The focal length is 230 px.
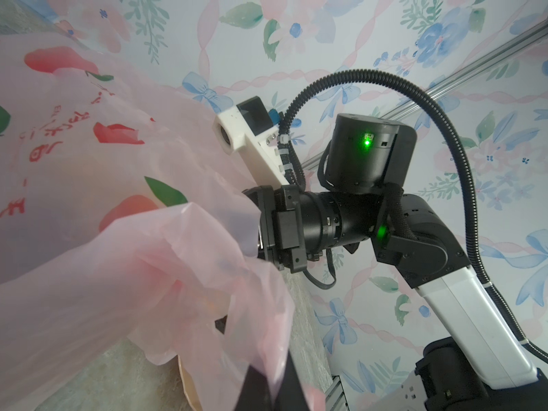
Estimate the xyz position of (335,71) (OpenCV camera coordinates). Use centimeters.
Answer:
(17.2, -35.4, 65.9)

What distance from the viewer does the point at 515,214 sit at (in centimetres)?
63.0

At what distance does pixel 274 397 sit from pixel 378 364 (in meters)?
0.848

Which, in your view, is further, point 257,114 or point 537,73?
point 537,73

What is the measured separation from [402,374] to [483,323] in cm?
61.0

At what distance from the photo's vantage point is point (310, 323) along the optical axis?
0.751 metres

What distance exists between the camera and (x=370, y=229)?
0.780 feet

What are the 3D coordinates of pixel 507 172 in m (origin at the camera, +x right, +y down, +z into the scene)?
(0.670, -0.090, 0.663)

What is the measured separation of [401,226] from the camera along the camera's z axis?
20.6 cm

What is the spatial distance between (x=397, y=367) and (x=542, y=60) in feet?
3.104

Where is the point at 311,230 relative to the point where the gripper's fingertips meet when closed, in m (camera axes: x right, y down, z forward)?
(0.034, -0.031, 0.117)

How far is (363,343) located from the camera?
2.464ft

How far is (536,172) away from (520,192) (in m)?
0.060

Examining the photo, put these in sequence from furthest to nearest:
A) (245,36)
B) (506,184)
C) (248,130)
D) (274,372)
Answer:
(506,184) → (245,36) → (248,130) → (274,372)

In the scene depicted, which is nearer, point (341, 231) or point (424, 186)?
point (341, 231)

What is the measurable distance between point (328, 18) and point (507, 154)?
628mm

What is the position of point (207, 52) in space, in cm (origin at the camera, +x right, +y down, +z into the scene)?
(-15.1, -32.2, 52.6)

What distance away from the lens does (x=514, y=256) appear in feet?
2.000

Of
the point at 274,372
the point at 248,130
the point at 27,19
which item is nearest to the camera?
the point at 274,372

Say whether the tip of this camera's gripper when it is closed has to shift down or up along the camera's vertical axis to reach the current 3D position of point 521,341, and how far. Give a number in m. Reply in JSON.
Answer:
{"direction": "down", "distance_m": 0.080}

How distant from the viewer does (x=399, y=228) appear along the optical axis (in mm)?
206

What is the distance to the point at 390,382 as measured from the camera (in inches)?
27.17

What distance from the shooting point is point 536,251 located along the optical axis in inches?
23.20

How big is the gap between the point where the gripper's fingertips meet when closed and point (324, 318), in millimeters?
834

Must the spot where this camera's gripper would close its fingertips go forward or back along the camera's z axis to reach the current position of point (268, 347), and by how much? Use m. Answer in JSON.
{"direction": "back", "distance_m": 0.021}

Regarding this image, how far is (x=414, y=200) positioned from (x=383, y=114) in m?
0.722
